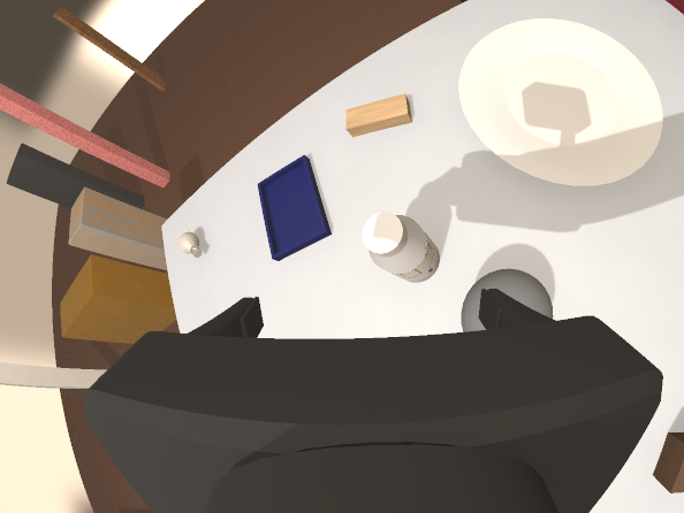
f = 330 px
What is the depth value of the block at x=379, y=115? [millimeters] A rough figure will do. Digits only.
357
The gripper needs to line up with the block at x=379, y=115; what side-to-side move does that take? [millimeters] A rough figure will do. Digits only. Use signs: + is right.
+14
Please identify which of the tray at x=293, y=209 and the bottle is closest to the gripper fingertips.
bottle
